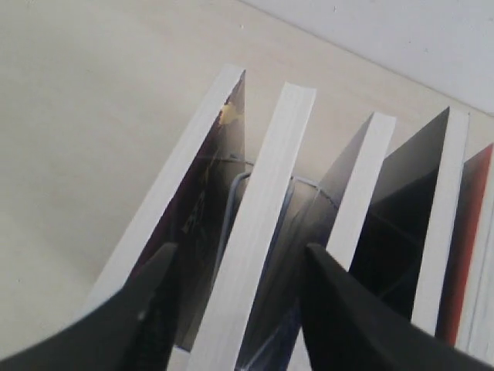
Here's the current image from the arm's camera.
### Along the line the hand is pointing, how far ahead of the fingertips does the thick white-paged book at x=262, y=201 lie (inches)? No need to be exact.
About 2 in, forward only.

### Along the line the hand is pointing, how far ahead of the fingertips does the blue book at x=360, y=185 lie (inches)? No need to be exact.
About 2 in, forward only.

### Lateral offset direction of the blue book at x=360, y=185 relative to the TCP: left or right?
My answer: right.

